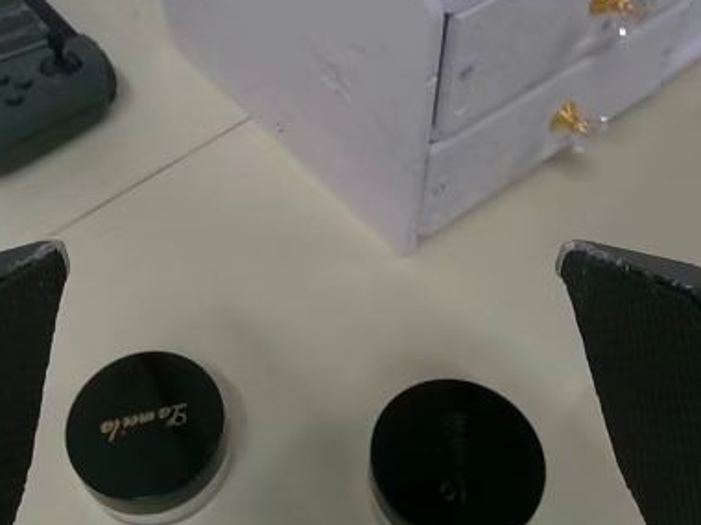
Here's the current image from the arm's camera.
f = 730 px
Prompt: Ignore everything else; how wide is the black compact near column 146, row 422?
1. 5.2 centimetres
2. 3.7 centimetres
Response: 1

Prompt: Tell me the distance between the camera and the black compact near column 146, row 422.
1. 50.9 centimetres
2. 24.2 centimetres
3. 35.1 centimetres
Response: 2

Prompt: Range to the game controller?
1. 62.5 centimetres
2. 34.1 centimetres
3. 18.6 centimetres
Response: 2

